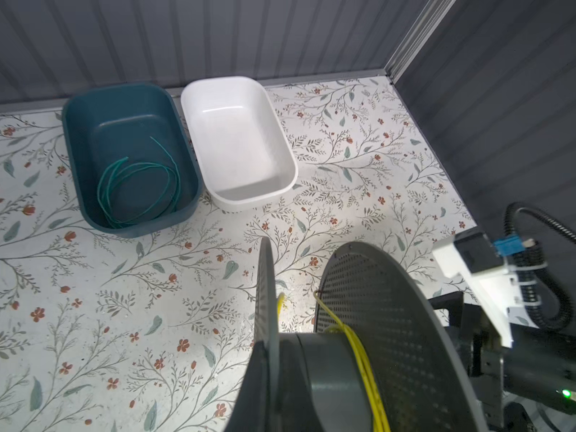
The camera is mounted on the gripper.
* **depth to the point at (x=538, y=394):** 21.1 cm.
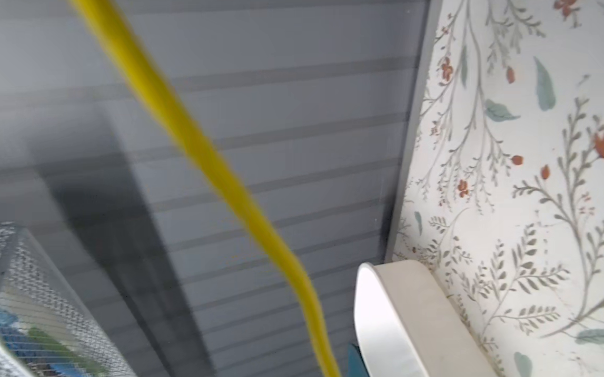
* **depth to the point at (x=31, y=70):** 29.0 cm.
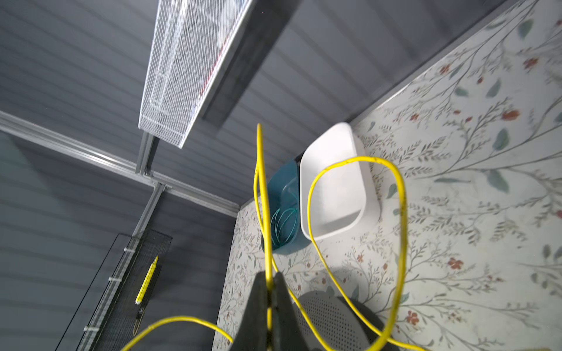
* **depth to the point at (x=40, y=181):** 66.5 cm.
